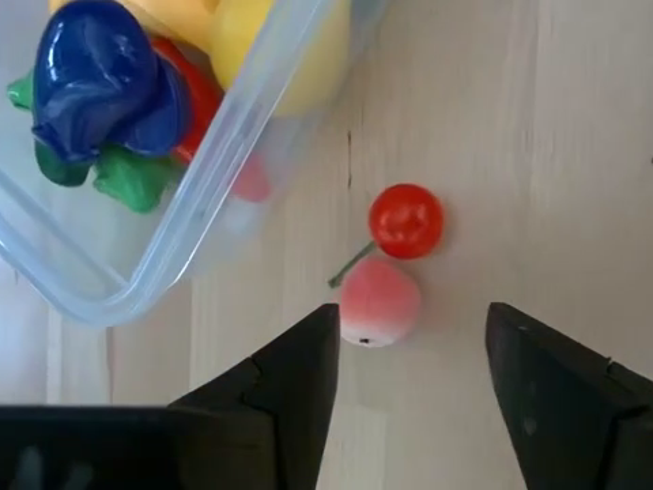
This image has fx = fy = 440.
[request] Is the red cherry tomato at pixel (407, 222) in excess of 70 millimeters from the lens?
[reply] Yes
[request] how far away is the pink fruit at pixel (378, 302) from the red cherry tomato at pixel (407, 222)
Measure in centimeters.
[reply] It's about 2.8 centimeters.
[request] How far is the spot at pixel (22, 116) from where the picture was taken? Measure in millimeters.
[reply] I'd estimate 244 millimeters.
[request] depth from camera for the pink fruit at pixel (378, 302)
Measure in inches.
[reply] It's about 5.5 inches away.
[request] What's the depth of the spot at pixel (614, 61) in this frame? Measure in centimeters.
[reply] It's roughly 13.2 centimeters from the lens.
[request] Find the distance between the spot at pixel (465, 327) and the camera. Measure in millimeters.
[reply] It's roughly 151 millimeters from the lens.
